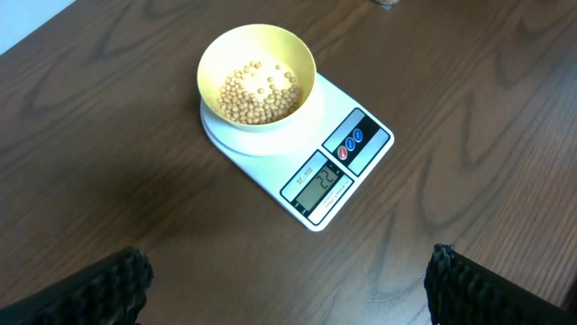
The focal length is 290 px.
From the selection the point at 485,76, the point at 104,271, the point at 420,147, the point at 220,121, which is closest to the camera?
the point at 104,271

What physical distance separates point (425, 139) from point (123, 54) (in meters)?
0.415

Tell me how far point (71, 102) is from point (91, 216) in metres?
0.156

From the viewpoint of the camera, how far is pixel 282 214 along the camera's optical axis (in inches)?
13.02

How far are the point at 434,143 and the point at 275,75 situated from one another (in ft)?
0.694

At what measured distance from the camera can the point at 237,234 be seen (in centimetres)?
32.3

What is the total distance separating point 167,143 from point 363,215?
24.9 cm

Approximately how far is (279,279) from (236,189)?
0.110 meters

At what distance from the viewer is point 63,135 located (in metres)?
0.358

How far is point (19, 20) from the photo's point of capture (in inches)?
15.55

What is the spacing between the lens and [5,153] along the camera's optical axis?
350 mm

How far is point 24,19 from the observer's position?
15.69 inches

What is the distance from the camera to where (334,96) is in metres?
0.355

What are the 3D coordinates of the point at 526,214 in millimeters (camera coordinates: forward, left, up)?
(336, -273, -60)

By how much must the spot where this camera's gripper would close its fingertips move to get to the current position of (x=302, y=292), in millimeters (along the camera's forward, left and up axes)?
(209, -13, -102)

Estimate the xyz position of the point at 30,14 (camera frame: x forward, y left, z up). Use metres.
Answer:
(0.400, 0.359, 0.203)

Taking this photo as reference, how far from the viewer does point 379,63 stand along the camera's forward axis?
0.399 meters

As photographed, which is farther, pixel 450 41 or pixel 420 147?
pixel 450 41

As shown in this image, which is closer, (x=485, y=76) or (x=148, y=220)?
(x=148, y=220)

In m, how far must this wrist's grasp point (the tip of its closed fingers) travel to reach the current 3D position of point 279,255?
0.231

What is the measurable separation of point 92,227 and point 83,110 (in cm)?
15.3

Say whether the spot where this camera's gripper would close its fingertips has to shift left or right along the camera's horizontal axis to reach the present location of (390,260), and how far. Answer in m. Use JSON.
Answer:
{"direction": "right", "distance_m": 0.110}

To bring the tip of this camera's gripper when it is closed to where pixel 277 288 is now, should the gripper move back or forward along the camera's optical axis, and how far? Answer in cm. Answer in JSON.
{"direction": "forward", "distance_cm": 21.0}

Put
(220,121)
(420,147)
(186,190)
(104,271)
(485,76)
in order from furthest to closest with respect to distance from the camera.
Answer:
(485,76) → (420,147) → (186,190) → (220,121) → (104,271)

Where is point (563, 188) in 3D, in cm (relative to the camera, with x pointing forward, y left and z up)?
(34.7, -32.7, -3.1)

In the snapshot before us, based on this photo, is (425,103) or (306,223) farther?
(425,103)

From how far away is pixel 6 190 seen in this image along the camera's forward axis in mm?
335
